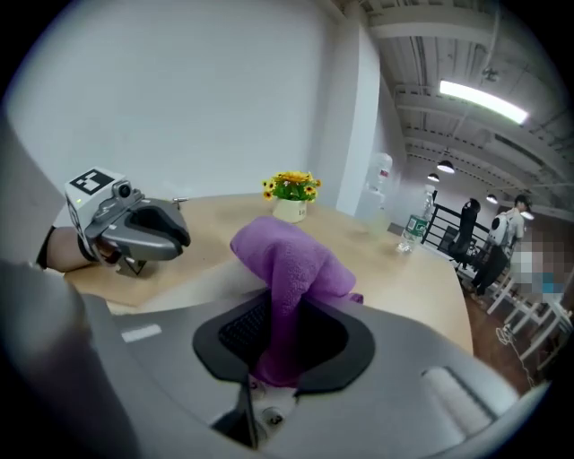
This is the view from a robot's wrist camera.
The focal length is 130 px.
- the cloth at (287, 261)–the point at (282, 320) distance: 1.8 inches
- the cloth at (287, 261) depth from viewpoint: 3.7 inches
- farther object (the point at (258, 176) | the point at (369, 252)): The point at (258, 176)
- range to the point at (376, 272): 10.8 inches
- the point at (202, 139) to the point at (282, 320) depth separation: 16.5 inches
